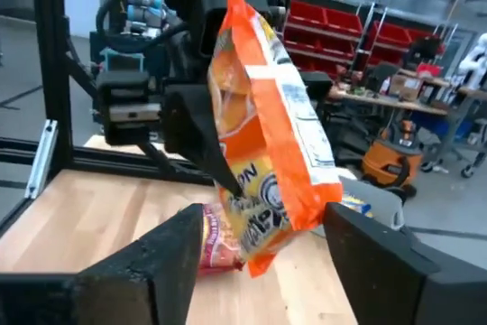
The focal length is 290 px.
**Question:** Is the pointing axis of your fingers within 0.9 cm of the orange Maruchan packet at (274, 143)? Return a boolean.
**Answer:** false

